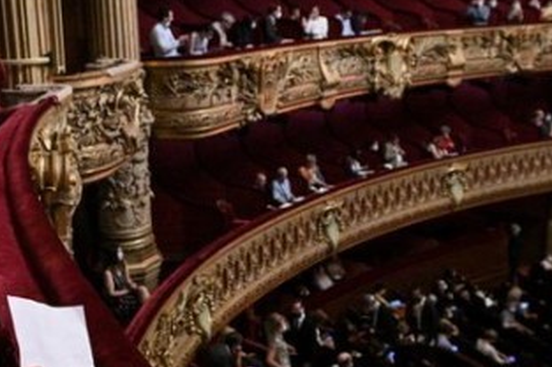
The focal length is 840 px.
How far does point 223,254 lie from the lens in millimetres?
6929

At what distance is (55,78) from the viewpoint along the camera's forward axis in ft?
17.1

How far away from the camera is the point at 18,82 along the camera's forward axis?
15.4 feet

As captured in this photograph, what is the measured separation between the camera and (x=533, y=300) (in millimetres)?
10128

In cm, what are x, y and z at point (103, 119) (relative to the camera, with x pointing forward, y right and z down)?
(574, -119, -44)

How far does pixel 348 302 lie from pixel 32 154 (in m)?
7.73

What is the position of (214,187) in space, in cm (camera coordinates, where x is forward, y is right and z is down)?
(889, -66, 5)

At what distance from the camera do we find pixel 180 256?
26.5 feet

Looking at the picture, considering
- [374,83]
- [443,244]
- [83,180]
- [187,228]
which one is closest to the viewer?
[83,180]

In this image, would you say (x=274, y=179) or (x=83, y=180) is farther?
(x=274, y=179)

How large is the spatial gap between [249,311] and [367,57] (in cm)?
338

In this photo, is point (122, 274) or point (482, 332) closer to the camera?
point (122, 274)

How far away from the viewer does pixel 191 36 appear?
7.84 metres

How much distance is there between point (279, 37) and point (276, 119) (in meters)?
1.21

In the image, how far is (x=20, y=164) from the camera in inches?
94.4

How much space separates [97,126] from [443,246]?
728cm

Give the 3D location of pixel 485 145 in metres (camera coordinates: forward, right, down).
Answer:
(12.52, 3.02, -0.55)

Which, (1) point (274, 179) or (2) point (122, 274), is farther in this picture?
(1) point (274, 179)

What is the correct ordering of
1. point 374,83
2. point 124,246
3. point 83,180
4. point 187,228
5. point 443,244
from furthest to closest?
point 443,244
point 374,83
point 187,228
point 124,246
point 83,180

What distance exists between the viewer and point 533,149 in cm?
1232

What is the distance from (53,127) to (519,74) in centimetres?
1087

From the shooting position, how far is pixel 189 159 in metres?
9.04

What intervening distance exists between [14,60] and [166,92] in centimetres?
276
